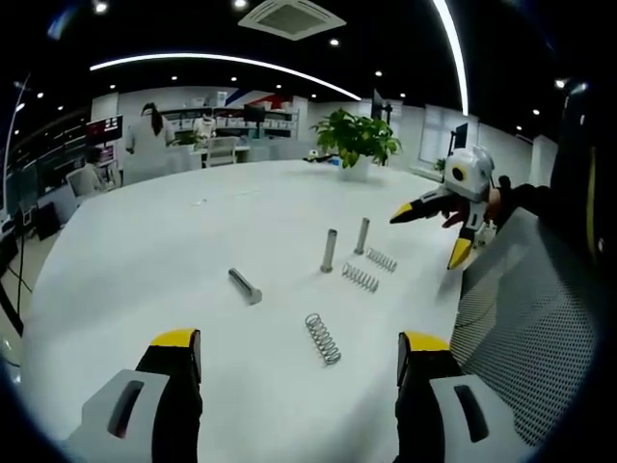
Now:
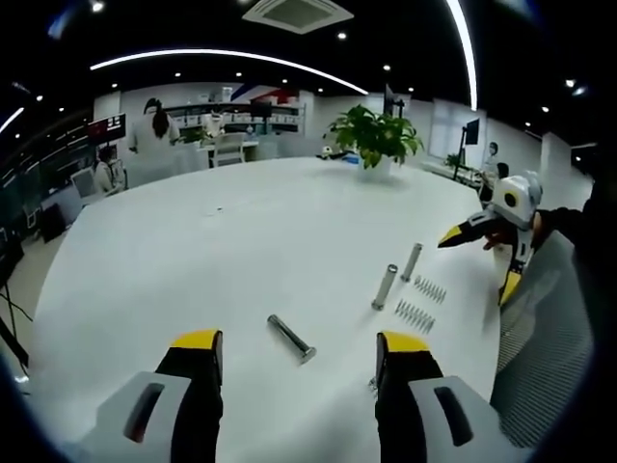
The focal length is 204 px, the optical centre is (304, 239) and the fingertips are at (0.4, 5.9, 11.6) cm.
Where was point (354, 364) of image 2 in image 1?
[296, 308]
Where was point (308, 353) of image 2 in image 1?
[254, 293]
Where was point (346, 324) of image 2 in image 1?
[295, 279]
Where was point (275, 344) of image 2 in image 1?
[231, 290]
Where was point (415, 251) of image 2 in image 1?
[364, 224]
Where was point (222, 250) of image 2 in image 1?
[203, 229]
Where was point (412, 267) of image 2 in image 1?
[363, 241]
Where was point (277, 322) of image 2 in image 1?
[235, 274]
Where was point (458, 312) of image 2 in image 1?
[410, 280]
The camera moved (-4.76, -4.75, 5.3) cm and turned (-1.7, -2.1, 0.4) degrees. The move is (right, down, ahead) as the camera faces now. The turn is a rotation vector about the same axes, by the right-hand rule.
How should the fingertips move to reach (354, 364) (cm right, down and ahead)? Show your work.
In image 1: (296, 308)
Lens distortion: too large to triangulate
Depth by eye ≈ 16.1 cm
Right of the camera ≈ 4.7 cm
Down from the camera ≈ 11.6 cm
From the fingertips = (right, down, depth) - fingertips = (4.7, 11.6, 16.1) - (0.4, 5.9, 11.6) = (4.3, 5.7, 4.5) cm
Between the fingers? no
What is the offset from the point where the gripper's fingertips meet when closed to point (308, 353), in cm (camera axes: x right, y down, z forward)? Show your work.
In image 1: (254, 293)
Lens distortion: too large to triangulate
Depth by eye ≈ 16.4 cm
Right of the camera ≈ 0.4 cm
Down from the camera ≈ 10.3 cm
From the fingertips = (right, down, depth) - fingertips = (0.4, 10.3, 16.4) - (0.4, 5.9, 11.6) = (0.0, 4.4, 4.8) cm
Between the fingers? no
